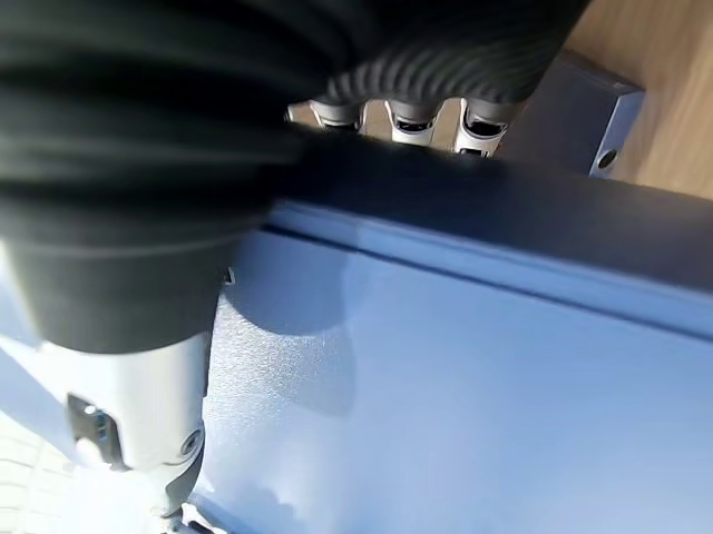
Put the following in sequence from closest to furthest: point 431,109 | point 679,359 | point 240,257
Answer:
point 679,359
point 240,257
point 431,109

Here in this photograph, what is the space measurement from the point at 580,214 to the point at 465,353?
4.1 cm

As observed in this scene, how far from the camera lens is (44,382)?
173 millimetres

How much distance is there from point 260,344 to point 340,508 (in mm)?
93

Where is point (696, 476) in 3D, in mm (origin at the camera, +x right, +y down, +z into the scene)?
(85, 45, 81)

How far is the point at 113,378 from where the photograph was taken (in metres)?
0.076

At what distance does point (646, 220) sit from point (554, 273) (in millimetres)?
26

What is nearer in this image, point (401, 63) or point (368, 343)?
point (401, 63)

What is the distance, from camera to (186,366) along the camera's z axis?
0.278 ft

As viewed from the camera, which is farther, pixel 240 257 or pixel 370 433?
pixel 370 433

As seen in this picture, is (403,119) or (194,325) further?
(403,119)

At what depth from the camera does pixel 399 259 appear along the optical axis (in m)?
0.078

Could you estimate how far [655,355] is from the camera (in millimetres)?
68

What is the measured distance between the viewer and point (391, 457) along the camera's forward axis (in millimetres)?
119

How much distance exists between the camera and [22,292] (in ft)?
0.201

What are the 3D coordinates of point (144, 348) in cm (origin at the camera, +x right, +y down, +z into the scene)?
(-4.0, 1.3, 7.3)

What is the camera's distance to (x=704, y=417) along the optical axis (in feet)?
0.233

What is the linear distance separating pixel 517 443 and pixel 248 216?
9.4cm

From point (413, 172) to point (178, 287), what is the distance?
0.210ft

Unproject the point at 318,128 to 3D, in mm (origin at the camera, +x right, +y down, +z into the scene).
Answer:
(-6, -47, 104)

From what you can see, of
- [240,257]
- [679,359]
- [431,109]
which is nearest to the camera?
[679,359]

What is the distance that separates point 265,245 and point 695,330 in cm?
8.9

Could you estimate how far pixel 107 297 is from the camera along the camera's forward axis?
0.208ft
